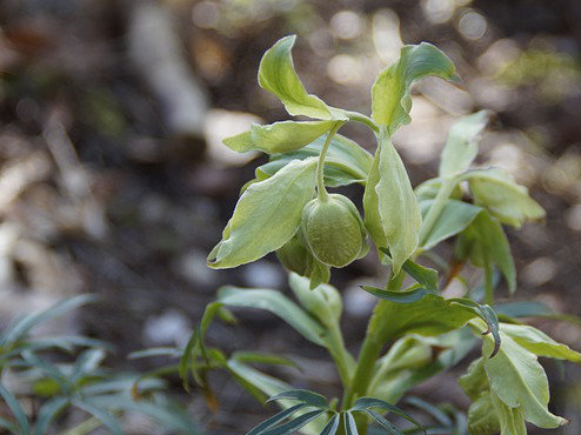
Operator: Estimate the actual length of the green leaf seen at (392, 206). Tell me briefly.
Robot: Somewhere around 3.4 centimetres.
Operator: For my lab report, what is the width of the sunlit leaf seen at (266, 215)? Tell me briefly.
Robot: Around 1.6 centimetres, I'd say.
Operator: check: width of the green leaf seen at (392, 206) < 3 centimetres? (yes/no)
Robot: yes
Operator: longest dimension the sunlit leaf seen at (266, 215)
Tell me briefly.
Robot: It's about 3.6 centimetres long.
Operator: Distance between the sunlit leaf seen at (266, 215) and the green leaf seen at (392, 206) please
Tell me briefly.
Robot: Straight line: 3.2 centimetres.
